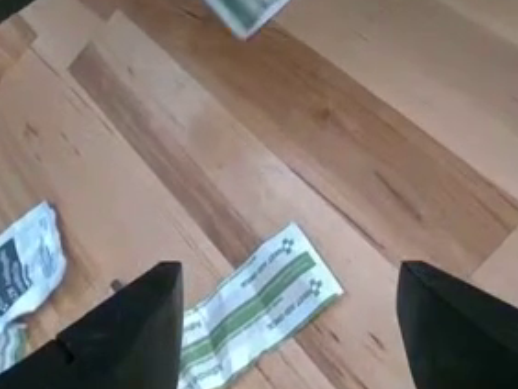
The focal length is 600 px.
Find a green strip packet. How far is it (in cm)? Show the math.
Pixel: (259, 301)
Edge pixels: (213, 294), (261, 354)
Size in pixels = √((261 − 213)² + (354 − 294)²) = 77 px
Actual size ≈ 3.1 cm
Depth = focal length × actual size ÷ size in pixels = 600 × 3.1 ÷ 77 = 24.2 cm
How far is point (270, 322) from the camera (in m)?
0.22
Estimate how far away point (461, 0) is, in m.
0.23
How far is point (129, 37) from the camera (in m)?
0.31
